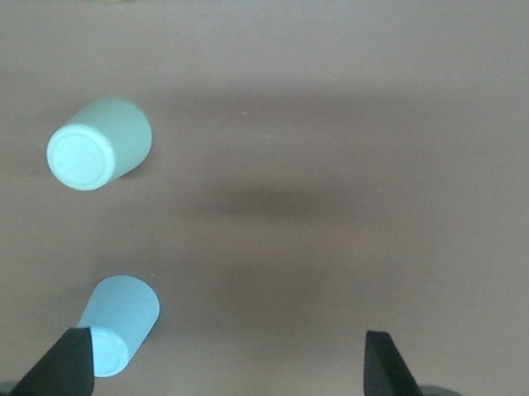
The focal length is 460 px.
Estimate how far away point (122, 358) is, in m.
0.432
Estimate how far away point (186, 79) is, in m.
0.431
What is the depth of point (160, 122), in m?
0.444
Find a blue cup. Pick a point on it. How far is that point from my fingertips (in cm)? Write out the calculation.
Where the fingertips would meet: at (234, 341), depth ≈ 16.4 cm
Blue cup: at (120, 323), depth ≈ 43.8 cm
Ahead = object depth - fingertip depth = 43.8 - 16.4 = 27.4 cm
Right of the fingertips ≈ -12.7 cm
Down from the fingertips ≈ 8.3 cm
Total distance = √(ahead² + right² + down²) = √(27.4² + (-12.7)² + 8.3²) = 31.3 cm
